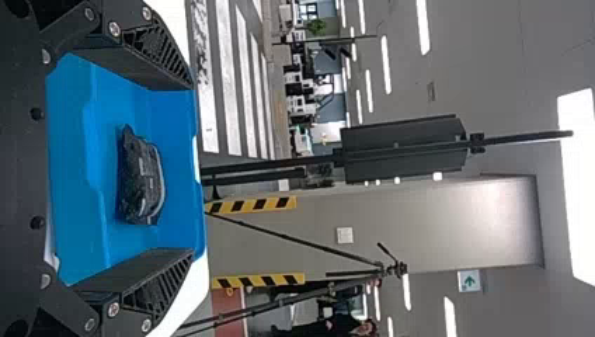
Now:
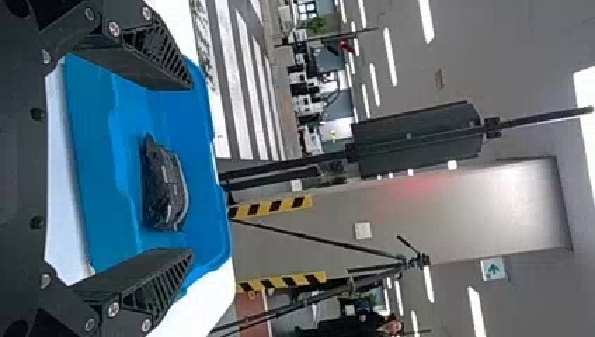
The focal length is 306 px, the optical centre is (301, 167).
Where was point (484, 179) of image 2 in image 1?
[467, 192]
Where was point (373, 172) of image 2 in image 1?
[360, 177]
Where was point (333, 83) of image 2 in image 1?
[328, 86]
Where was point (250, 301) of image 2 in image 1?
[227, 297]
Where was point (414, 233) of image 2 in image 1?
[395, 241]
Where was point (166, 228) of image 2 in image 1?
[139, 221]
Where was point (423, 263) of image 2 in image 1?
[400, 271]
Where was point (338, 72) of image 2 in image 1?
[334, 75]
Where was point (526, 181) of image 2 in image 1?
[507, 198]
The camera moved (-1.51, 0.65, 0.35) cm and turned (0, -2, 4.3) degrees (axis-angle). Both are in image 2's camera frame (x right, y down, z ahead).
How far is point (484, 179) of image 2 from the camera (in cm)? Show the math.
In image 1: (467, 192)
Lens distortion: small
Without the rotation = (467, 192) rotated by (0, 2, -4.3) degrees = (483, 179)
Disparity in x = 483 − 484 = -1 px, too small to triangulate
Depth by eye ≈ 237.5 cm
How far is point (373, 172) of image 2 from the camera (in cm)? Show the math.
In image 1: (360, 177)
Lens distortion: small
Without the rotation = (360, 177) rotated by (0, 2, -4.3) degrees = (372, 172)
Disparity in x = 372 − 373 = -1 px, too small to triangulate
Depth by eye ≈ 183.9 cm
